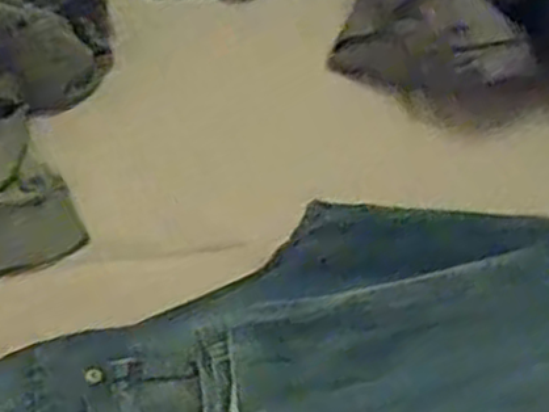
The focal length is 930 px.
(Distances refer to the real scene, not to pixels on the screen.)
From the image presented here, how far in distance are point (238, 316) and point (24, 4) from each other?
0.30 m

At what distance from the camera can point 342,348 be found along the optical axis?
25.12 inches

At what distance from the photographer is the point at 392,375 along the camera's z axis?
2.077 ft

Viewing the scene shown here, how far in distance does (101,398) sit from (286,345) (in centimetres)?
12.8

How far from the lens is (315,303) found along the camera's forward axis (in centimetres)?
65.0

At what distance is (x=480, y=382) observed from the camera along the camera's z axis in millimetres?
634

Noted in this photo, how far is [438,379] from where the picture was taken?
2.078 ft

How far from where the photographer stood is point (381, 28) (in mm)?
763

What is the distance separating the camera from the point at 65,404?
0.62m

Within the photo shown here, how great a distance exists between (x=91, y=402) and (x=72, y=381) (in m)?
0.02

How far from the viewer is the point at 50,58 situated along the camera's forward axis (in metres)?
0.77

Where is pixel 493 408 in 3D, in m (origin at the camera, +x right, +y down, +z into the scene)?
(0.151, 0.141, 0.627)

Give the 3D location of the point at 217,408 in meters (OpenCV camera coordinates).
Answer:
(-0.038, 0.136, 0.621)

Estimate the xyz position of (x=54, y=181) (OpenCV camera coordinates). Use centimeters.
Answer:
(-17.2, -1.8, 74.7)

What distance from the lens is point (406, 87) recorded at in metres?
0.77
